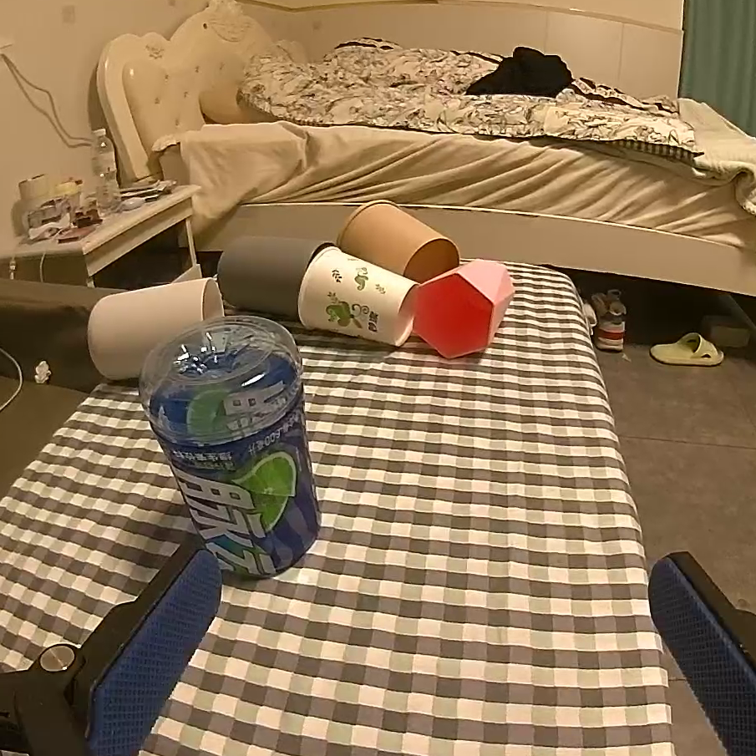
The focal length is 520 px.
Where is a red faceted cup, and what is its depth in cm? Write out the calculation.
Position in the image: (462, 305)
Edge pixels: (452, 270), (476, 353)
Apparent size = √((476 − 452)² + (353 − 270)²) = 86 px
Physical size ≈ 6.5 cm
Depth = focal length × physical size ÷ apparent size = 520 × 6.5 ÷ 86 = 39.3 cm
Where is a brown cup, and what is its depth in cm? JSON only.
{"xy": [397, 238], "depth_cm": 42.8}
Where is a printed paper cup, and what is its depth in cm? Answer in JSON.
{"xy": [359, 296], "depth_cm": 38.1}
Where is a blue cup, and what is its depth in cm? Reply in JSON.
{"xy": [238, 451], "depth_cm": 18.9}
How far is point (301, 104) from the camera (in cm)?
134.3
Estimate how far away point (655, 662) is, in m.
0.195
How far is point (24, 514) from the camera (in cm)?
24.3
